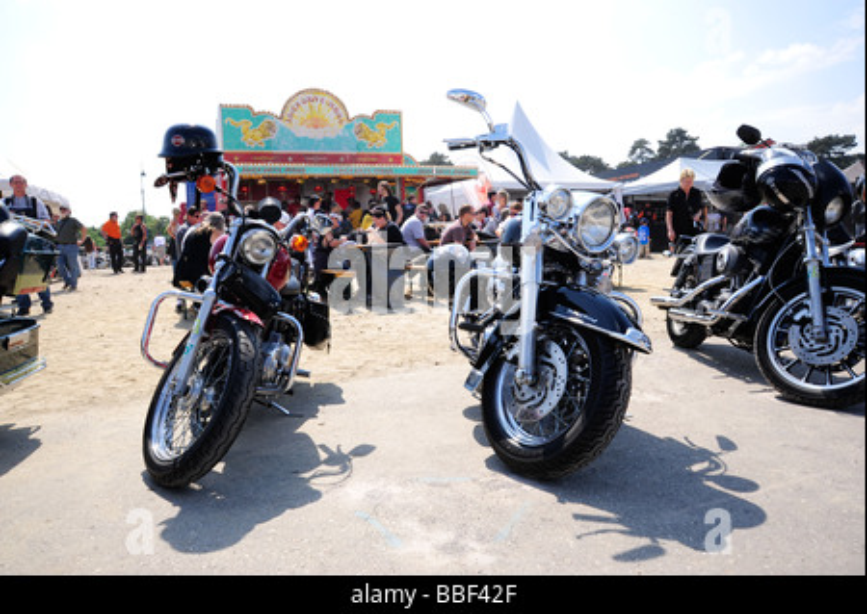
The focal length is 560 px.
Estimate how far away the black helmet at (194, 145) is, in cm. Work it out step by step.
Opposite edges: (158, 154), (222, 154)
Real size ≈ 33.8 cm
Size in pixels = 222 − 158 = 64 px
Distance = focal length × real size ÷ size in pixels = 560 × 33.8 ÷ 64 = 295.8 cm
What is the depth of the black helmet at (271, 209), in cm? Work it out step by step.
Opposite edges: (271, 197), (271, 224)
Real size ≈ 17.2 cm
Size in pixels = 224 − 197 = 27 px
Distance = focal length × real size ÷ size in pixels = 560 × 17.2 ÷ 27 = 356.7 cm
